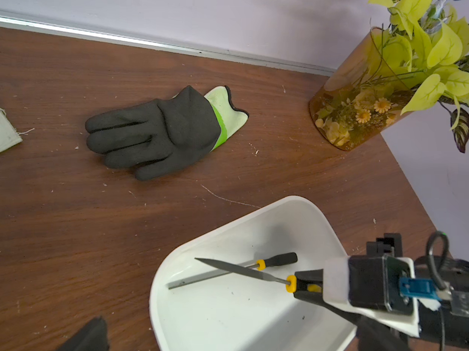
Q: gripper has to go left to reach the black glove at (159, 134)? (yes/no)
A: yes
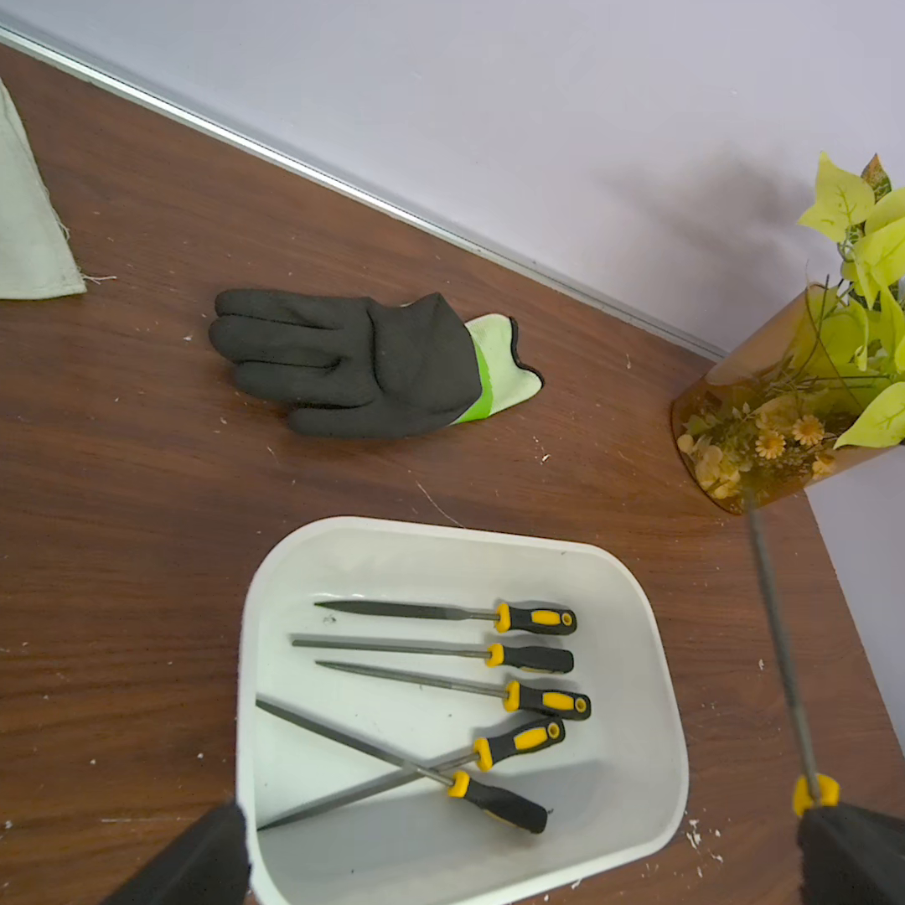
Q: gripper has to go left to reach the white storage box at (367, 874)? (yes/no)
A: yes
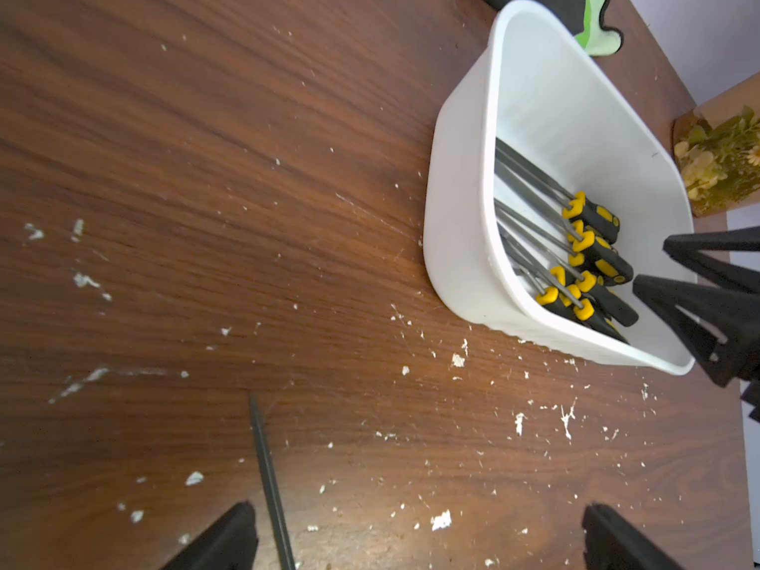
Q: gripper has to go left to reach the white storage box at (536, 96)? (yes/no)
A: no
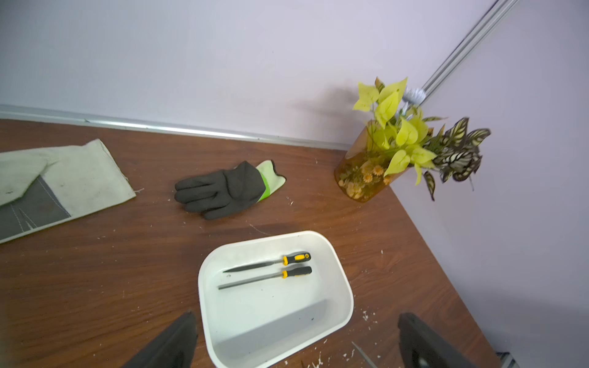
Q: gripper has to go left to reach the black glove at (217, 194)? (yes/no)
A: yes
